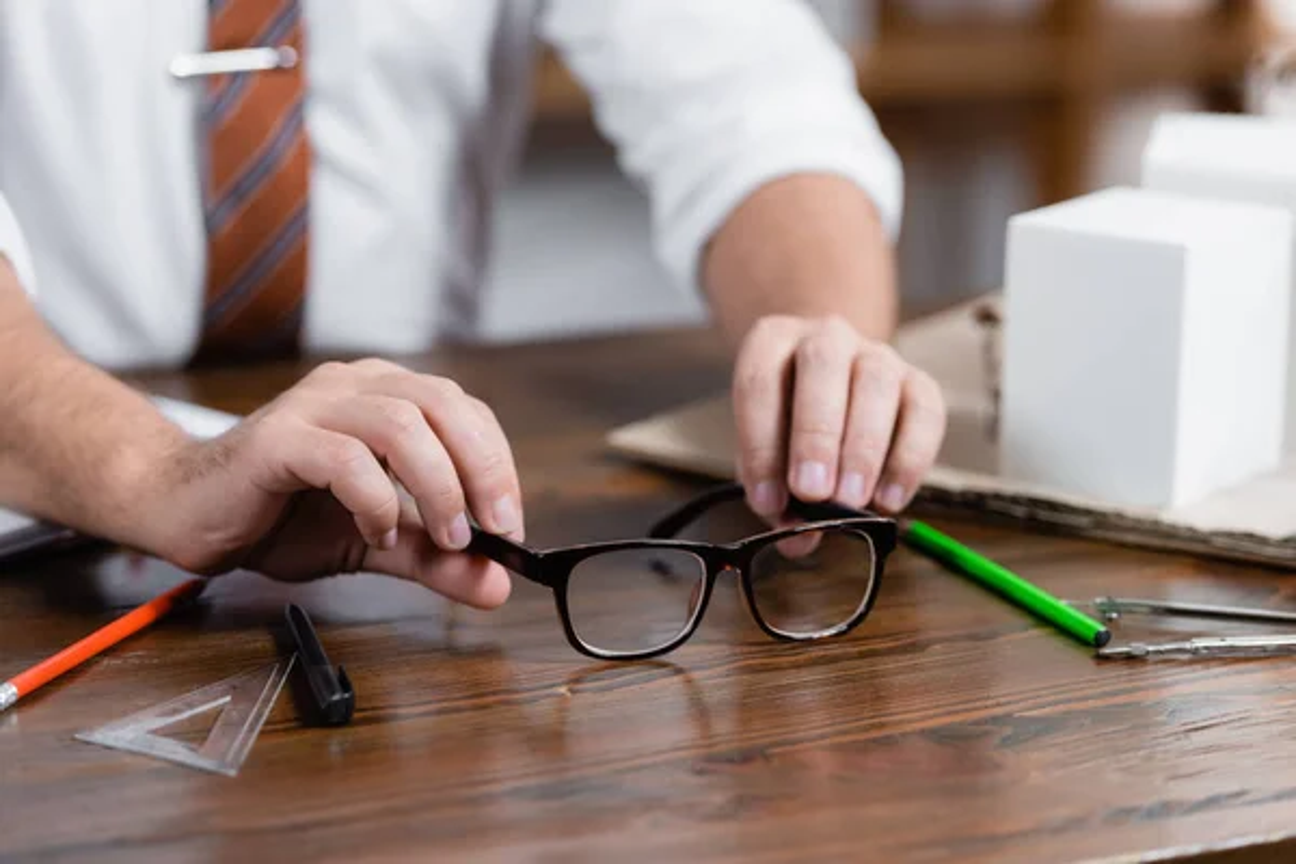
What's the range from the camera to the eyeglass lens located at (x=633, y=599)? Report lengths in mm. 1017 millimeters
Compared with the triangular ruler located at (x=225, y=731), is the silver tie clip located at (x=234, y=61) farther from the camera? yes
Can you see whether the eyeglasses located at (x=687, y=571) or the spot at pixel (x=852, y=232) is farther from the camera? the spot at pixel (x=852, y=232)
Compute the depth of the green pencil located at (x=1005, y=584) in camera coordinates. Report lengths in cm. 102.1 centimeters
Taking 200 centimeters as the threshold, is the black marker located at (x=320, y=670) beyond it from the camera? no
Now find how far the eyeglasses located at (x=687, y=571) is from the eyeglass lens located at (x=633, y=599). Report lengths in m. 0.039 meters
